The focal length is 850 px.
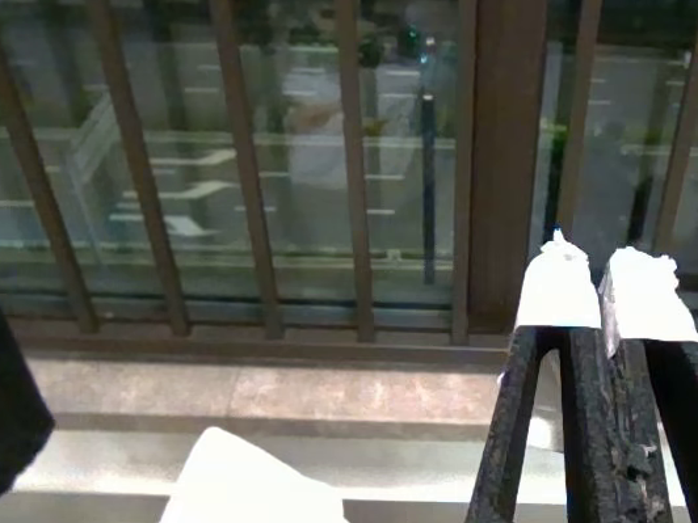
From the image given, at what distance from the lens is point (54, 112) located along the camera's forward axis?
41.19 inches

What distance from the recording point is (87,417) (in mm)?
1181

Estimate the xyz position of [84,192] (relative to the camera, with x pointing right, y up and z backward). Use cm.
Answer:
(-30.7, 8.2, -111.6)

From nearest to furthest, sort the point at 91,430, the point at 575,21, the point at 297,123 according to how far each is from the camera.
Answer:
1. the point at 575,21
2. the point at 297,123
3. the point at 91,430

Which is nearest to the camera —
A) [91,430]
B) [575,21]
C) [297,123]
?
[575,21]

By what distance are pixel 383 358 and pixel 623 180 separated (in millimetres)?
401

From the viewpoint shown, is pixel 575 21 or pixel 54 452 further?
pixel 54 452

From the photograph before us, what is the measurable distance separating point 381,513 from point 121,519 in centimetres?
38.3

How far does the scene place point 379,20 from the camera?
90.8cm

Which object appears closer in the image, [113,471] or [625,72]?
[625,72]

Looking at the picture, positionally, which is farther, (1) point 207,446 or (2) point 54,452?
(2) point 54,452

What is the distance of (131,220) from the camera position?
1.14 m

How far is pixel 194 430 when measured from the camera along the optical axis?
1.17 metres

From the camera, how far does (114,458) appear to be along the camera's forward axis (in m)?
1.28

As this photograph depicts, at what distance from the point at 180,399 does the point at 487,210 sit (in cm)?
48.1

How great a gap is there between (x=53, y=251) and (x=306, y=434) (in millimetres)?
389

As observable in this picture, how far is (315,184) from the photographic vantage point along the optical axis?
106.3 cm

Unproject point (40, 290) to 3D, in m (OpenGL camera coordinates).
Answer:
(-0.396, -0.041, -1.233)

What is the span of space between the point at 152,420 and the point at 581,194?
0.63 meters

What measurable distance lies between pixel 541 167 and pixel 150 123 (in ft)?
1.47

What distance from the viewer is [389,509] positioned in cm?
125.8

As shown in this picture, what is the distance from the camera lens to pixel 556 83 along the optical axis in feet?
3.00

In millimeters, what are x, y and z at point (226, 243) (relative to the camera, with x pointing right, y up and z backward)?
(-147, 22, -1141)
